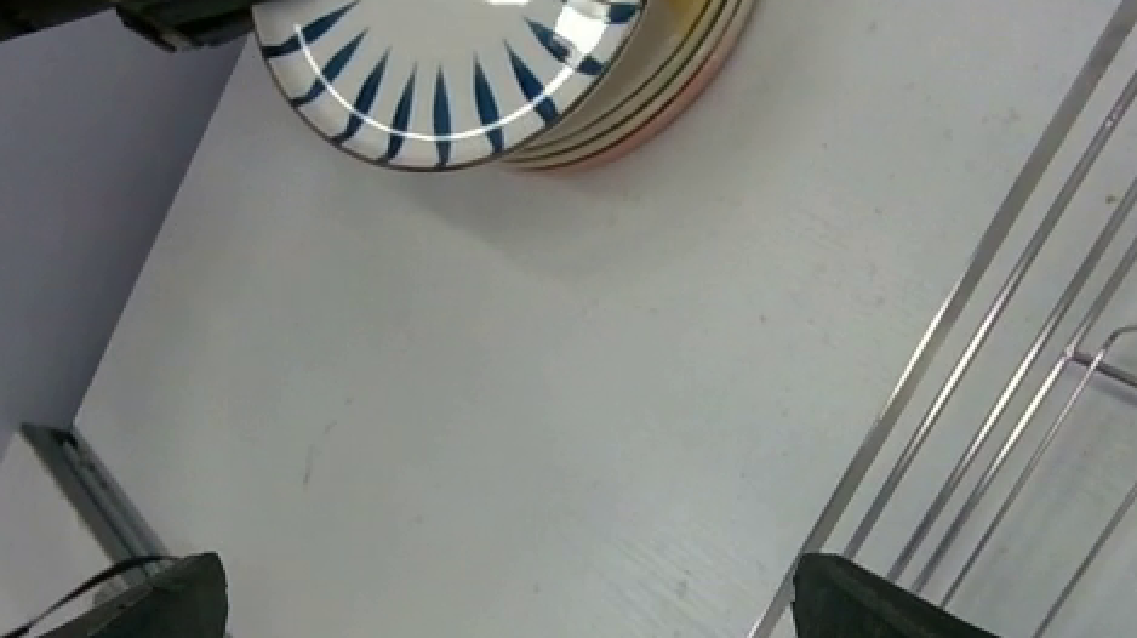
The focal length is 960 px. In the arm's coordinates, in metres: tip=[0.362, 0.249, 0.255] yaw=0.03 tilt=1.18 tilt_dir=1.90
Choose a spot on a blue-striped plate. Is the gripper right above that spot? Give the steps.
Blue-striped plate: pixel (481, 6)
Spot straight below the gripper: (924, 623)
Offset right in the picture ≈ -0.139 m
Offset up in the picture ≈ 0.276 m
Picture right, in the arm's axes = (cos(yaw), sin(yaw)) = (cos(0.03), sin(0.03)) = (1.000, 0.030)
Picture up, in the arm's axes = (-sin(yaw), cos(yaw)) = (-0.030, 1.000)
Move = offset right × picture right + offset up × picture up = -0.139 × (1.000, 0.030) + 0.276 × (-0.030, 1.000) = (-0.147, 0.272) m
Target = tip + move = (0.362, 0.249) + (-0.147, 0.272) = (0.215, 0.521) m
Length of the move = √((-0.147)² + 0.272²) = 0.309 m
Lined up (within 0.02 m)? 0.309 ≥ 0.02, so no
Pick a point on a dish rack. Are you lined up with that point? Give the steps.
Dish rack: pixel (1063, 479)
Spot straight below the gripper: (924, 623)
Offset right in the picture ≈ 0.053 m
Offset up in the picture ≈ 0.048 m
Picture right, in the arm's axes = (cos(yaw), sin(yaw)) = (cos(0.03), sin(0.03)) = (1.000, 0.030)
Picture up, in the arm's axes = (-sin(yaw), cos(yaw)) = (-0.030, 1.000)
Move = offset right × picture right + offset up × picture up = 0.053 × (1.000, 0.030) + 0.048 × (-0.030, 1.000) = (0.052, 0.050) m
Target = tip + move = (0.362, 0.249) + (0.052, 0.050) = (0.414, 0.299) m
Length of the move = √(0.052² + 0.050²) = 0.072 m
Lined up (within 0.02 m)? 0.072 ≥ 0.02, so no
